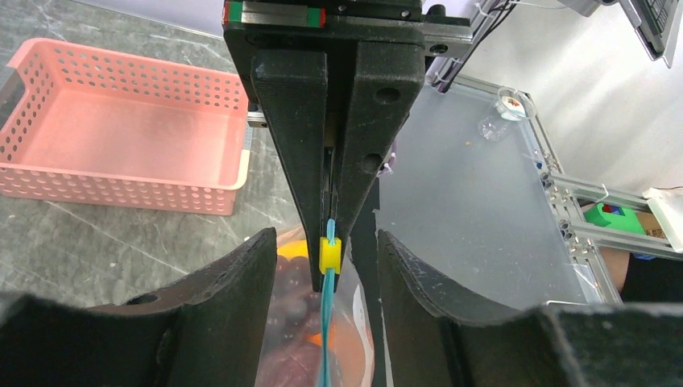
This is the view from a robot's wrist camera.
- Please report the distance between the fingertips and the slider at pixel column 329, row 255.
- Roughly 0.8 cm
